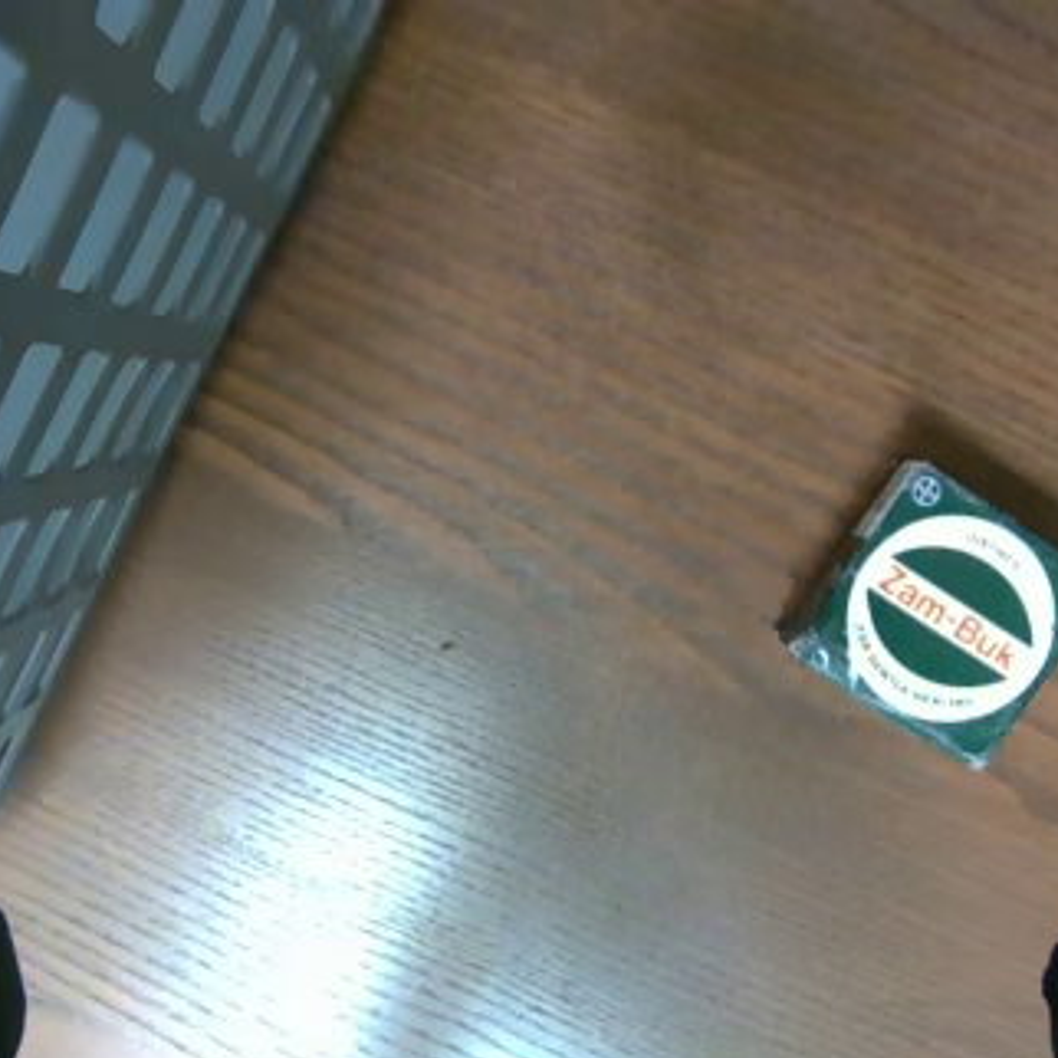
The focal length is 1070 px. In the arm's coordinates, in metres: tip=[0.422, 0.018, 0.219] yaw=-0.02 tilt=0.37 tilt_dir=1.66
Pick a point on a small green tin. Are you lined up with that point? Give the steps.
Small green tin: pixel (944, 619)
Going straight down, the gripper lands at: (549, 638)
Gap right in the picture ≈ 0.107 m
Gap up in the picture ≈ 0.011 m
Picture right, in the arm's axes = (cos(yaw), sin(yaw)) = (cos(-0.02), sin(-0.02)) = (1.000, -0.020)
Picture up, in the arm's axes = (-sin(yaw), cos(yaw)) = (0.020, 1.000)
Move = gap right × picture right + gap up × picture up = 0.107 × (1.000, -0.020) + 0.011 × (0.020, 1.000) = (0.107, 0.009) m
Target = tip + move = (0.422, 0.018) + (0.107, 0.009) = (0.529, 0.027) m
Length of the move = √(0.107² + 0.009²) = 0.107 m
Lined up (within 0.02 m)? 0.107 ≥ 0.02, so no
